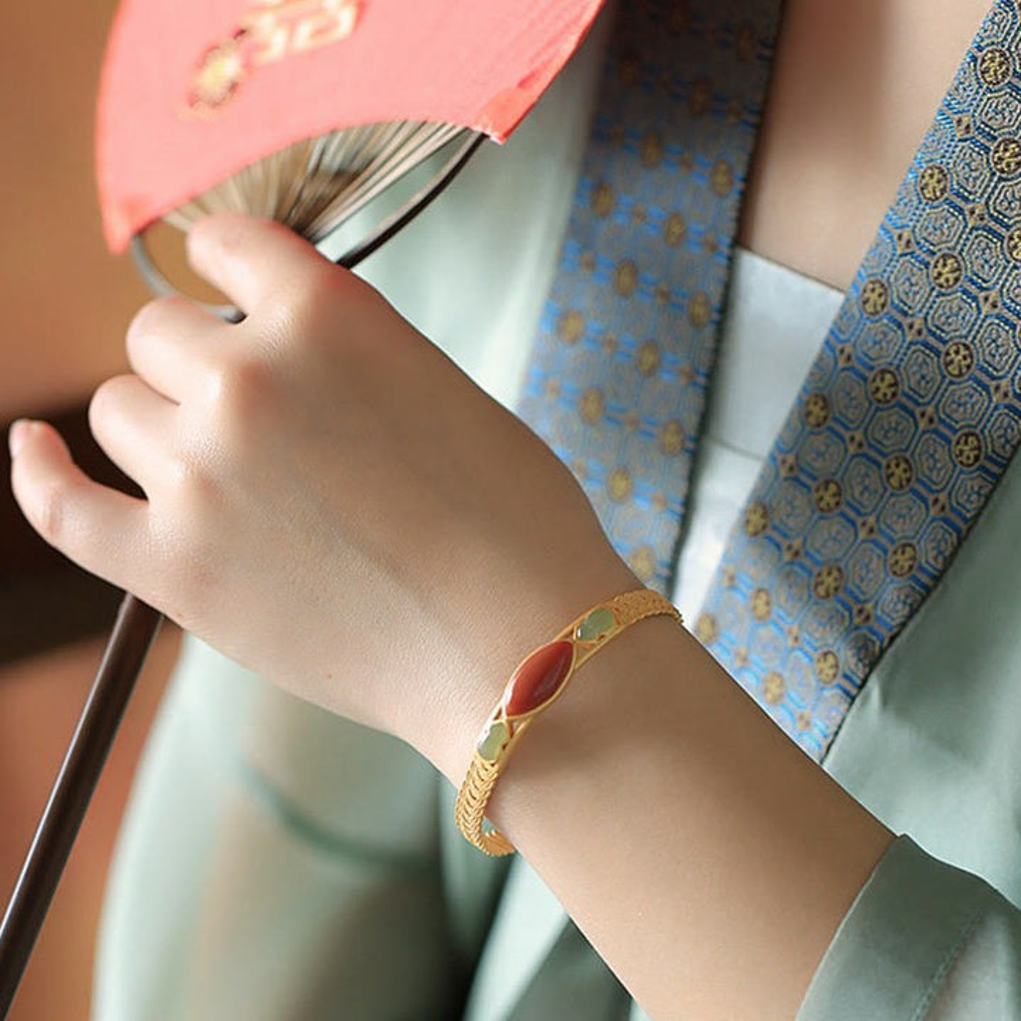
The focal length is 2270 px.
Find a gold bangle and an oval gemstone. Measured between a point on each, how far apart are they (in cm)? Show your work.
Gold bangle: at (536, 699), depth ≈ 44.1 cm
Oval gemstone: at (539, 677), depth ≈ 44.1 cm
Difference across the image ≈ 0.4 cm
Depth difference = 44.1 - 44.1 = 0.0 cm
Distance = sqrt(difference across the image^2 + depth difference^2) = sqrt(0.4^2 + 0.0^2) = 0.4 cm
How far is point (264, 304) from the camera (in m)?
0.47
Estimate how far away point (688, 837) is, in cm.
43.7
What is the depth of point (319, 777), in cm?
58.7
